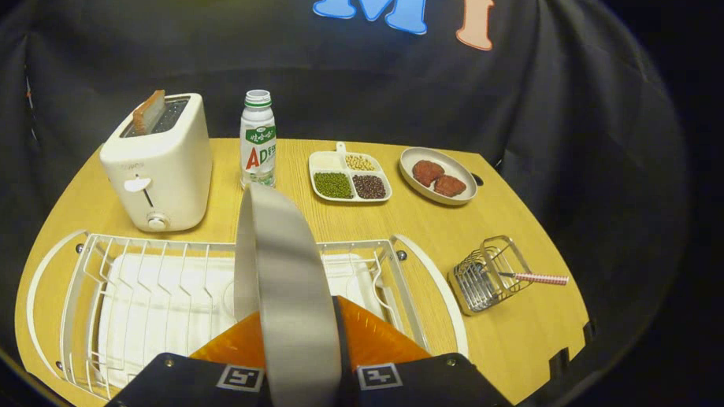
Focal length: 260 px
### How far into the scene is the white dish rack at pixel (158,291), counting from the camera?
The camera is 23.2 cm from the white dish rack at pixel (158,291).

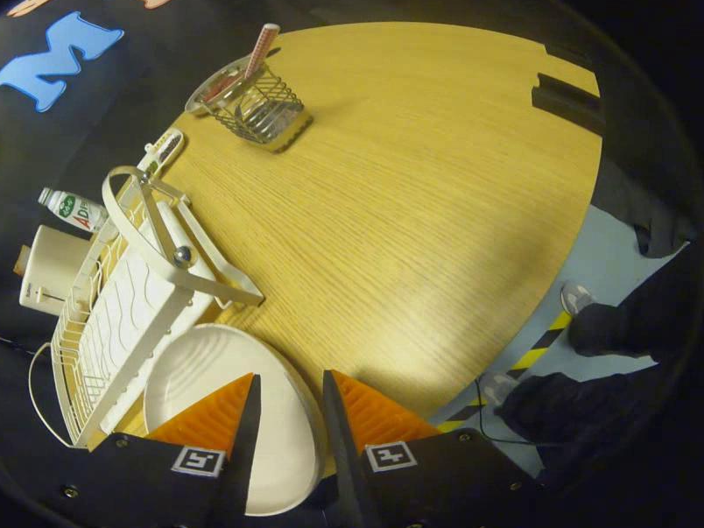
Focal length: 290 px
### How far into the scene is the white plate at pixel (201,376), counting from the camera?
The camera is 19.7 cm from the white plate at pixel (201,376).

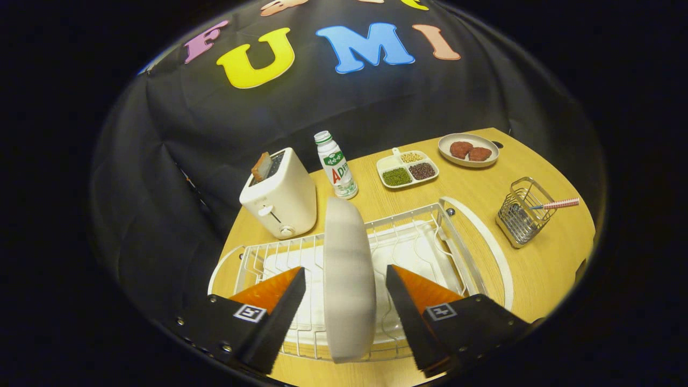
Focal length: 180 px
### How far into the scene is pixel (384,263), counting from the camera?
The camera is 28.8 cm from pixel (384,263).

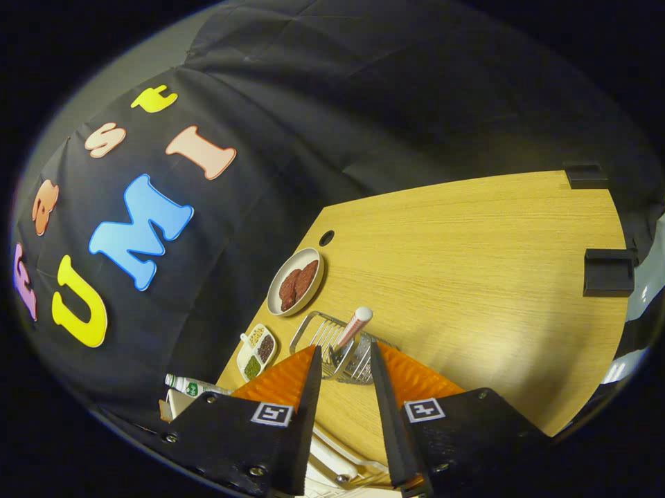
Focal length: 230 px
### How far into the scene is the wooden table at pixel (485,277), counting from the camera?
The camera is 22.7 cm from the wooden table at pixel (485,277).

